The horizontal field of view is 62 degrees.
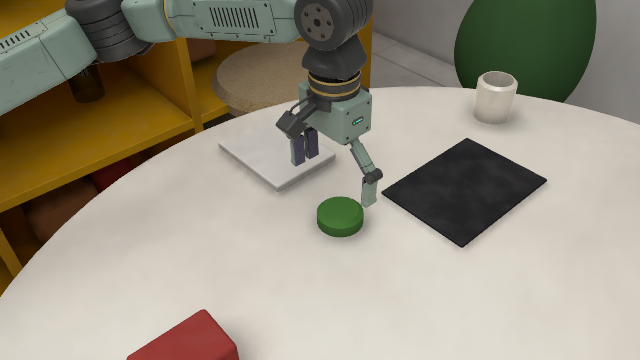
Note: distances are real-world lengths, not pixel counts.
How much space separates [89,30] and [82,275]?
335 millimetres

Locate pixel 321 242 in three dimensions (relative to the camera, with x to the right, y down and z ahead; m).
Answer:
(0.002, 0.090, 0.772)

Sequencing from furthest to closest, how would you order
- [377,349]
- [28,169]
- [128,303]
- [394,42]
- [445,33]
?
1. [394,42]
2. [445,33]
3. [28,169]
4. [128,303]
5. [377,349]

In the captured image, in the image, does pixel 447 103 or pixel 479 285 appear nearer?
pixel 479 285

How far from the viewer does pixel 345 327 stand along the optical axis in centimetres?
66.1

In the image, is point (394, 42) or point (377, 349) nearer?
point (377, 349)

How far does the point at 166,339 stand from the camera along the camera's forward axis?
58.4 cm

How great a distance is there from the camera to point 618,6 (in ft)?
6.767

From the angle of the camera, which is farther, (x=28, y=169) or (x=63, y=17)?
(x=28, y=169)

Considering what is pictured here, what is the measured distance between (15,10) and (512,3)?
1333 mm

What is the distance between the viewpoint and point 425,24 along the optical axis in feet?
9.309

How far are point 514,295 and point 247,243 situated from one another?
0.370 meters

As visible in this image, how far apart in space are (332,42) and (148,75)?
1.281 m

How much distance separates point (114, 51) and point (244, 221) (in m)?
0.304

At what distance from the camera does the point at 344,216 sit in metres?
0.778

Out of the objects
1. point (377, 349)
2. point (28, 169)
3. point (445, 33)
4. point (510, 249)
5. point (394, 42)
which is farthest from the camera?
point (394, 42)

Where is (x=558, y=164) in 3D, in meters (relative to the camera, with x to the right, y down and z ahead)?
(0.399, -0.026, 0.897)

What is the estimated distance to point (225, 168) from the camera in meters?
0.910

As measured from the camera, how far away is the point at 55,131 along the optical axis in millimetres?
1555

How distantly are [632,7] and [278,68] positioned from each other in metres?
1.376

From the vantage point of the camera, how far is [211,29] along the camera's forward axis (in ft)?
2.228

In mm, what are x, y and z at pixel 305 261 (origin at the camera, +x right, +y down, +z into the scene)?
(-20, 113, 745)

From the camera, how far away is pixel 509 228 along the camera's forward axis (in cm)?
78.5
